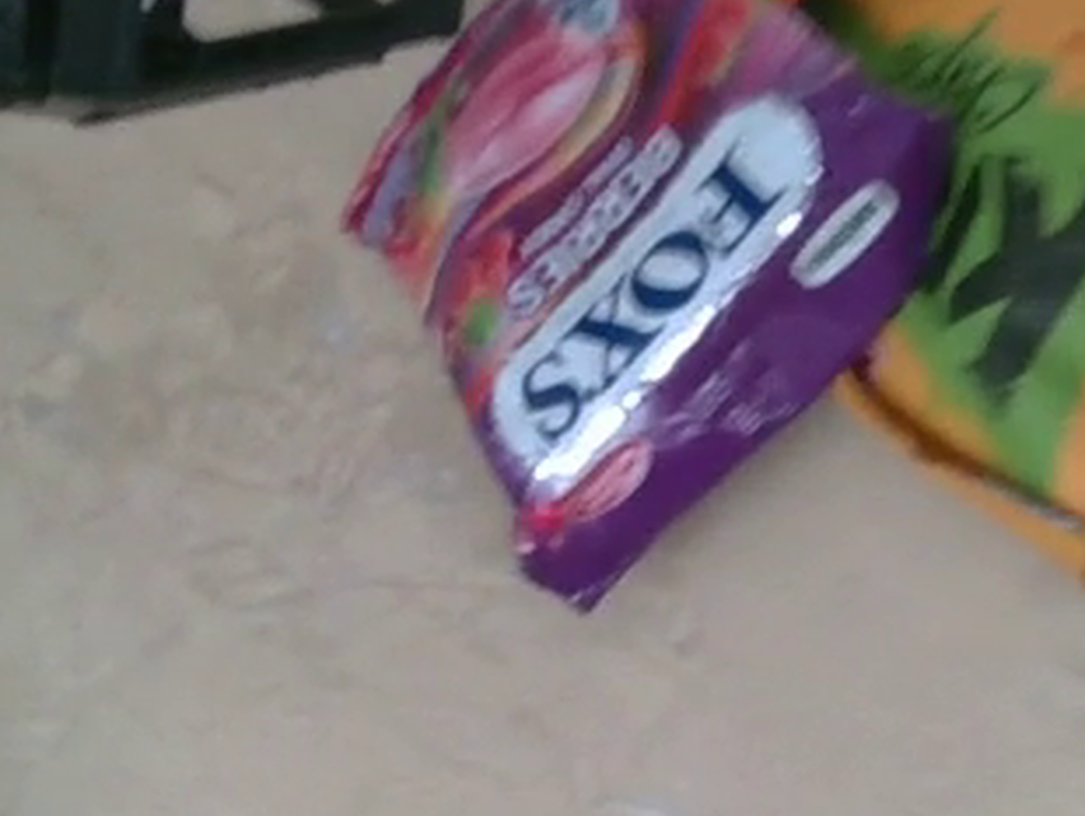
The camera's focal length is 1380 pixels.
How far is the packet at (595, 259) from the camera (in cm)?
31.0
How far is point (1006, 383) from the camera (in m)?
0.27
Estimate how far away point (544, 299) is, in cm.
31.8
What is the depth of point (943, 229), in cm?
28.6
